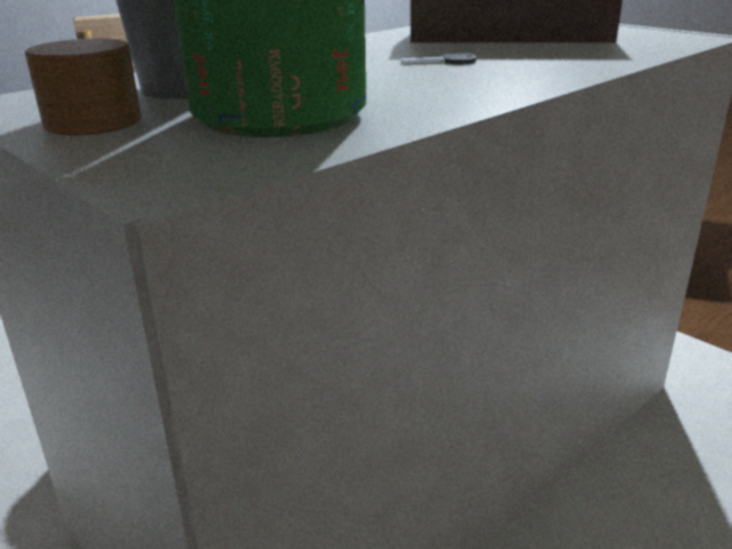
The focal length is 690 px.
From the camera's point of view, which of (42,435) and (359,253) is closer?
(359,253)

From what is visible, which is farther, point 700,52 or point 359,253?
point 700,52

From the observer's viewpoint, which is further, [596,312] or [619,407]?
[619,407]

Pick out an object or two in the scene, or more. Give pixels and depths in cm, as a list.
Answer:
- cylinder (84,86): 29.7 cm
- key (445,58): 43.4 cm

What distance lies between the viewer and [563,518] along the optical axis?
504 millimetres

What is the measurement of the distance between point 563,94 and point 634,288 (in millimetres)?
209

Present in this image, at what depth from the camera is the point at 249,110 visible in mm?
288

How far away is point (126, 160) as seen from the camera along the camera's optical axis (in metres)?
0.275

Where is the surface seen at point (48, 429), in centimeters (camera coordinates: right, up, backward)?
(-19.7, -9.6, -42.9)

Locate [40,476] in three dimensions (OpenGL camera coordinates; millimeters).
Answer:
(-260, -162, -552)

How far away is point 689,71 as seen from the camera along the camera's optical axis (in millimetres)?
451

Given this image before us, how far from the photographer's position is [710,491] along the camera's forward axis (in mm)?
525

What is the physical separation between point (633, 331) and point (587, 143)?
0.206 m

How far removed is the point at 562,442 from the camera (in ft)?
1.691

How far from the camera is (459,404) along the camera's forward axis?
0.392m

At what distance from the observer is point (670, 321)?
1.942ft

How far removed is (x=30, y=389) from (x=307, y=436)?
0.219m

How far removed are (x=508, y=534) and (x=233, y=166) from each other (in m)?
0.355
